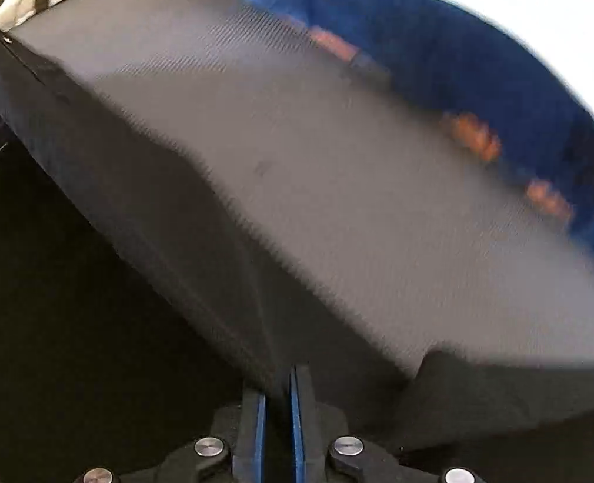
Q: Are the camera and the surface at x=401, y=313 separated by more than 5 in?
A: Yes.
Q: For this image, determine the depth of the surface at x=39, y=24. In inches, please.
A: It's 16.3 in away.
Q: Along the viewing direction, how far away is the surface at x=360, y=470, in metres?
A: Roughly 0.065 m.
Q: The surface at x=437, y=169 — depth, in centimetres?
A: Looks like 30.8 cm.
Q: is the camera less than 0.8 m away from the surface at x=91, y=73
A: Yes.
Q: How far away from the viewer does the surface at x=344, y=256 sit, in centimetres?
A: Around 25.7 cm.
